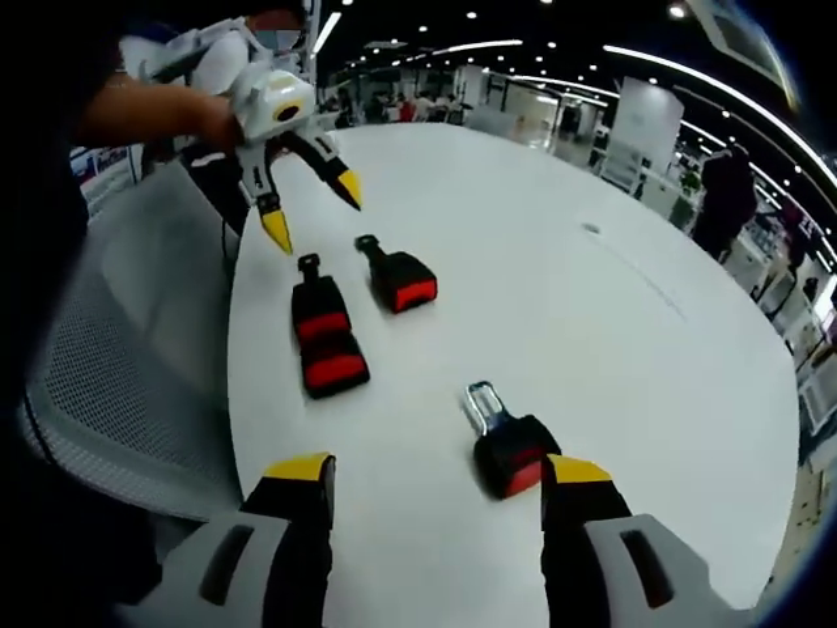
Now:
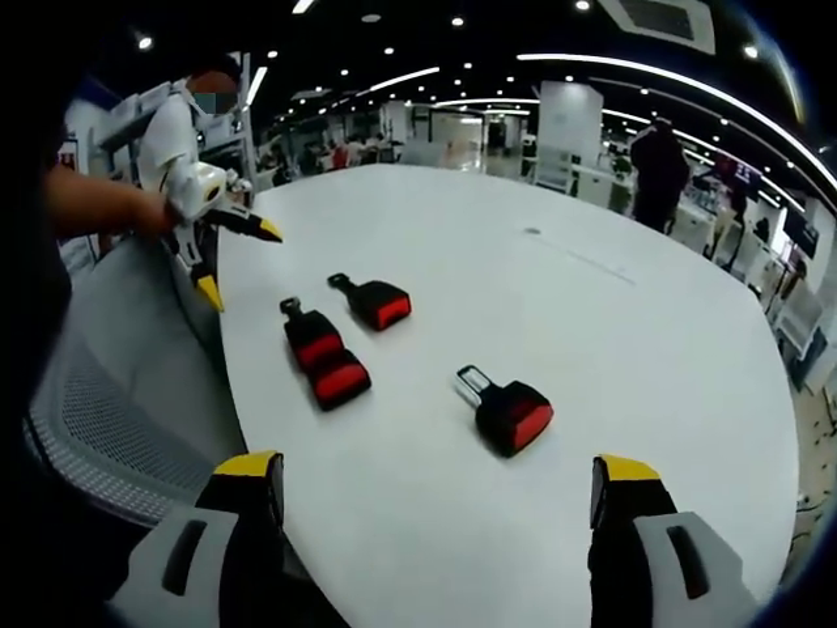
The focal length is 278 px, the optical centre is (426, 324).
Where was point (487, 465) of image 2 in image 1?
[476, 502]
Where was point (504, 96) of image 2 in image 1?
[584, 82]
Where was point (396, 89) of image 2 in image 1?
[475, 54]
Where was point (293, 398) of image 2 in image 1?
[286, 377]
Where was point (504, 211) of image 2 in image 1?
[566, 199]
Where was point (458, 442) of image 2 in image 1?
[451, 468]
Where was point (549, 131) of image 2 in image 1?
[624, 128]
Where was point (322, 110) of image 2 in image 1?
[395, 62]
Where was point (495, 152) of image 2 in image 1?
[566, 136]
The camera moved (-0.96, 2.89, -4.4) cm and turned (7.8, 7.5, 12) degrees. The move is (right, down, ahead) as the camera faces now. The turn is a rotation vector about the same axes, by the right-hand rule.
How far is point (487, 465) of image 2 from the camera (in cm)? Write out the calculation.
Match in image 1: (476, 502)
Lens distortion: too large to triangulate
Estimated depth ≈ 19.6 cm
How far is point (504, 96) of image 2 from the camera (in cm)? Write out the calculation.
Match in image 1: (584, 82)
Lens distortion: too large to triangulate
Estimated depth ≈ 373.1 cm
